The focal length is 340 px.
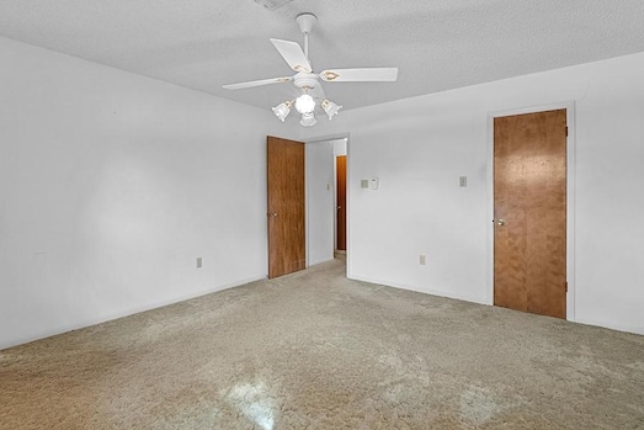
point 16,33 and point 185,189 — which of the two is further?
point 185,189

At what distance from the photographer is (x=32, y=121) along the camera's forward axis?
2575mm

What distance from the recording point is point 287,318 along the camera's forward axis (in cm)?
335

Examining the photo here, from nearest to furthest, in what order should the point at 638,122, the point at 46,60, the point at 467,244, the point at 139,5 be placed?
the point at 139,5
the point at 46,60
the point at 638,122
the point at 467,244

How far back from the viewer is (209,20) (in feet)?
7.46

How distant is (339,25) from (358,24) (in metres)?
0.14

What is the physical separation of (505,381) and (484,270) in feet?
5.72

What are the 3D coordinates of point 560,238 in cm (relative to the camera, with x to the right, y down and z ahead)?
(228, 22, 355)

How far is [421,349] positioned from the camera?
2.79 meters

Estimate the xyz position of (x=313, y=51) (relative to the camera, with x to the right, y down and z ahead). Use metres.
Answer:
(-0.08, -1.37, 2.83)

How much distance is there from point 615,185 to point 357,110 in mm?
2839

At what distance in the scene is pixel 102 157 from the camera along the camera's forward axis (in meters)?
3.04

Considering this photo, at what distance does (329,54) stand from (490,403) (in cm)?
273

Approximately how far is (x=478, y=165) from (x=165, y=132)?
3.43 meters

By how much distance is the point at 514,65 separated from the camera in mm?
3374

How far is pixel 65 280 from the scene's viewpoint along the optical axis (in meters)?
2.83

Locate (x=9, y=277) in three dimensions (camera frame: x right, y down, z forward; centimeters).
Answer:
(-246, 49, 251)

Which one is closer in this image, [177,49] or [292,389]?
[292,389]

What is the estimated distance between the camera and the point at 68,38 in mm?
2459

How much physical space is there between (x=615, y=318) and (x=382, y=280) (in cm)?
225

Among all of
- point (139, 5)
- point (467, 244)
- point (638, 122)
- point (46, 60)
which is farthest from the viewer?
point (467, 244)

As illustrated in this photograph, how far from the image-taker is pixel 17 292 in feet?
8.39
